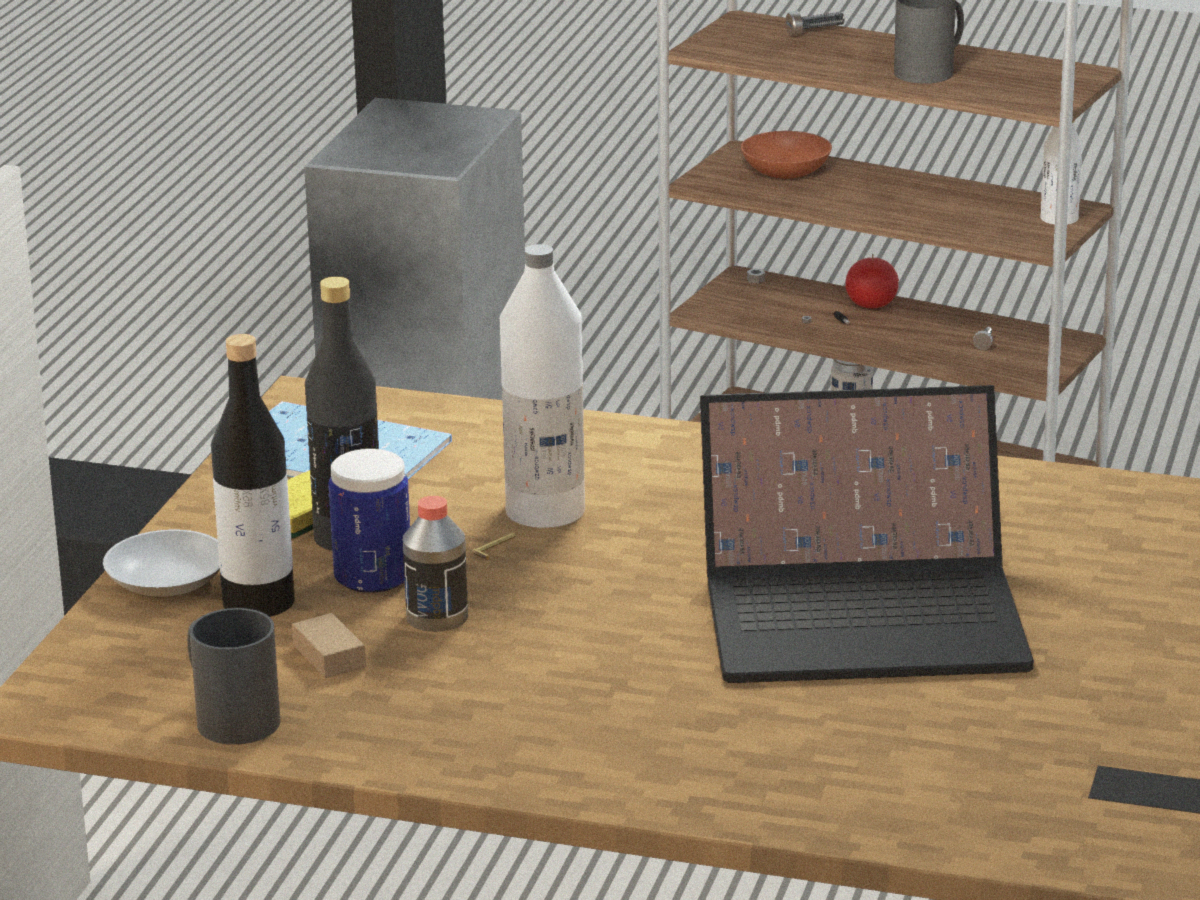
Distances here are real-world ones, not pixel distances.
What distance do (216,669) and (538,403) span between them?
546 mm

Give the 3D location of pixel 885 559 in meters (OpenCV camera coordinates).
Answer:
(0.302, 0.116, 3.468)

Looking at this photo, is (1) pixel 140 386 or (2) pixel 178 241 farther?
(2) pixel 178 241

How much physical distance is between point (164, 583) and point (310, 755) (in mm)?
393

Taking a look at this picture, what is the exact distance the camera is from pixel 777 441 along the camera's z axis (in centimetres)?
347.4

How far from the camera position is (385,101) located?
5511 millimetres

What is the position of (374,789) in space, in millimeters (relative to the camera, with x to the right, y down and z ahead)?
(-214, 322, 3112)

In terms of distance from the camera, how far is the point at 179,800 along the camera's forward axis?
458.6cm

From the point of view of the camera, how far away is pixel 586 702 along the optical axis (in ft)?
10.670

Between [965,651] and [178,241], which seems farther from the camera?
[178,241]

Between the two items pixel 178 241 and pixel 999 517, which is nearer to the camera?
pixel 999 517

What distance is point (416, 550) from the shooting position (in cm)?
335.0

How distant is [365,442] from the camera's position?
3501 mm

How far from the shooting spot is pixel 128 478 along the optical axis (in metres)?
4.950

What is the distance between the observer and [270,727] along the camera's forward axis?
320.2 centimetres

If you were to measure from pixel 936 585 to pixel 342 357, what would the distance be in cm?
67.0

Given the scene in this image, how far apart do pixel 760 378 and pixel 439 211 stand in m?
0.847

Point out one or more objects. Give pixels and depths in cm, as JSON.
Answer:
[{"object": "bottle", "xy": [542, 398], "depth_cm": 352.4}, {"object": "hex key", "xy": [491, 545], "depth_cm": 355.0}]
